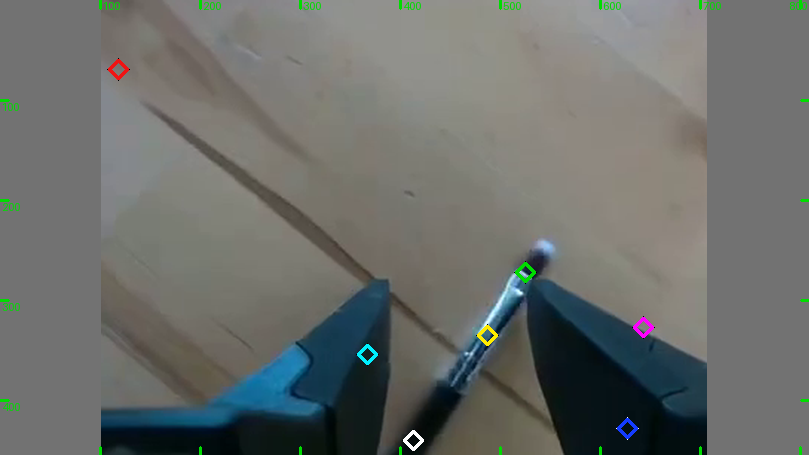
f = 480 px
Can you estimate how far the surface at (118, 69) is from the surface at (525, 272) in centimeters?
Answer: about 11.0cm
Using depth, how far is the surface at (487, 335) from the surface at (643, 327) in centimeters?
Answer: about 3.7cm
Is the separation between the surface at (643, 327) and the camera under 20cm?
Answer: yes
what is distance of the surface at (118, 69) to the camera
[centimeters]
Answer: about 11.9cm
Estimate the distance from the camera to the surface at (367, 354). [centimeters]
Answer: about 7.7cm
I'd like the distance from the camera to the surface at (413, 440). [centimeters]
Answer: about 10.7cm
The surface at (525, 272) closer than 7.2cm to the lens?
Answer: no
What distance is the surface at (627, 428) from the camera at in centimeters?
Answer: about 6.6cm
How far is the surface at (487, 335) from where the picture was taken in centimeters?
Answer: about 11.0cm
